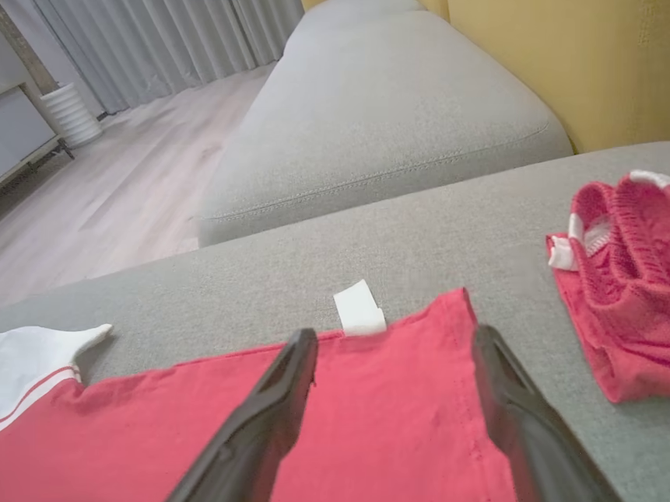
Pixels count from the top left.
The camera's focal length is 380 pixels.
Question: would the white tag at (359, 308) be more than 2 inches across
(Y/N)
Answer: N

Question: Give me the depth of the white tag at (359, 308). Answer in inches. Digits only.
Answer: 10.0

